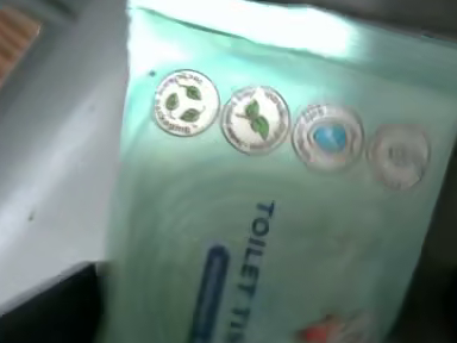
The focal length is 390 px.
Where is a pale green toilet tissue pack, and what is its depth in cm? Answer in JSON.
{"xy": [299, 105], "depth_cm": 8.8}
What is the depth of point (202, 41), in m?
0.092
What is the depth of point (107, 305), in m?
0.089
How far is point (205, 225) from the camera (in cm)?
8.8
